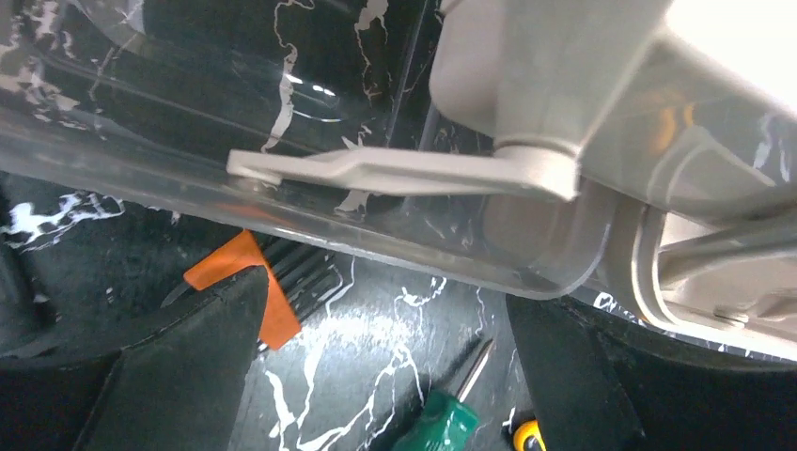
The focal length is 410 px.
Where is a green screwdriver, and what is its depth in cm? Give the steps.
Pixel: (444, 427)
Edge pixels: (435, 390), (477, 419)
Apparent span = sqrt((477 - 435)**2 + (419 - 390)**2) = 51 px
Physical span ~ 2.6 cm
Distance = focal length * physical span / apparent span = 410 * 2.6 / 51 = 20.9 cm
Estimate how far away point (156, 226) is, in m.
0.167
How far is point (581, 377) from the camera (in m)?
0.093
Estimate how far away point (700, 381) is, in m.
0.058
